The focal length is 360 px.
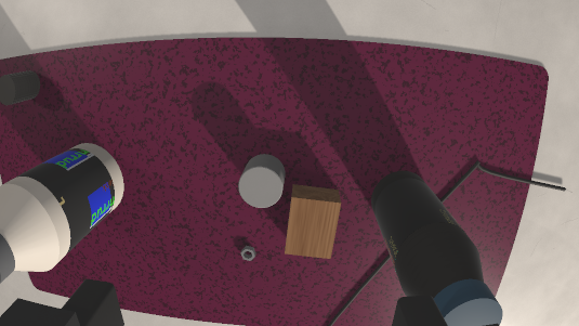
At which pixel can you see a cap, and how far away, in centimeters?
(17, 87), 20.4 centimeters

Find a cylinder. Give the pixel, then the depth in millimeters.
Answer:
[262,181], 216 millimeters

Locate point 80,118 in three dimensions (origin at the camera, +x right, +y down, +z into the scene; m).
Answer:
(-0.157, -0.034, 0.237)

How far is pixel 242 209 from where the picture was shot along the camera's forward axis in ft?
0.829

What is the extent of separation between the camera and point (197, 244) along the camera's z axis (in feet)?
0.866

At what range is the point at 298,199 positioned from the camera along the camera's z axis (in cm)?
22.4

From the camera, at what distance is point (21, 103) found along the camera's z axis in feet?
0.773

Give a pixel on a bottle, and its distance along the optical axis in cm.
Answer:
(432, 251), 14.8 cm

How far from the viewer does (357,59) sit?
217 millimetres

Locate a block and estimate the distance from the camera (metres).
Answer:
(312,221), 0.228 metres

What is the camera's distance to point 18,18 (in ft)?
0.708

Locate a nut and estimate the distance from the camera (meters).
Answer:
(248, 256), 0.263 meters

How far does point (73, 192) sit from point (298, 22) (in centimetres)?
17.5

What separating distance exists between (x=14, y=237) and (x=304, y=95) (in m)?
0.192

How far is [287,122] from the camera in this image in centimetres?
23.2

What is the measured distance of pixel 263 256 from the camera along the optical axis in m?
0.264

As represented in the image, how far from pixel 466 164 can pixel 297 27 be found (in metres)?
0.150

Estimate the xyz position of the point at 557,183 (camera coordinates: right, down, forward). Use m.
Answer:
(0.220, 0.016, 0.236)
